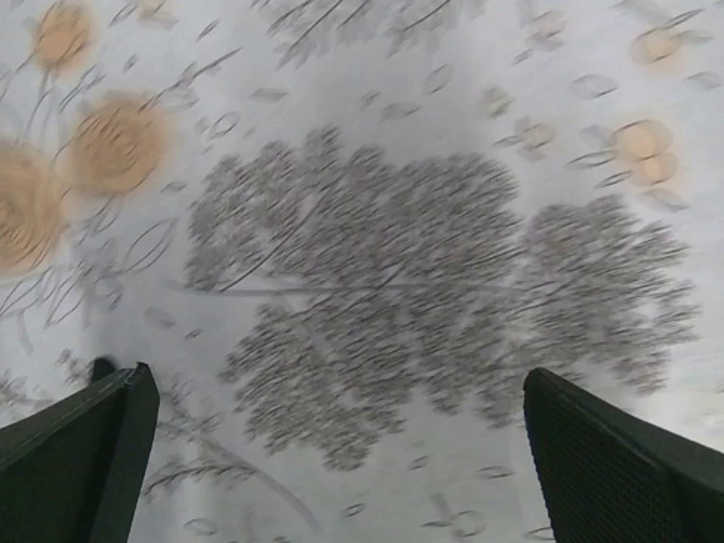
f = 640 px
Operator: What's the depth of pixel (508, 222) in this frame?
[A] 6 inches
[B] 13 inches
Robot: [A] 6 inches
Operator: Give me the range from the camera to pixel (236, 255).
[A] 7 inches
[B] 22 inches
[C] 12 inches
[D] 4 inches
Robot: [A] 7 inches
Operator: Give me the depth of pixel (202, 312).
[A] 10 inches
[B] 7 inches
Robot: [B] 7 inches
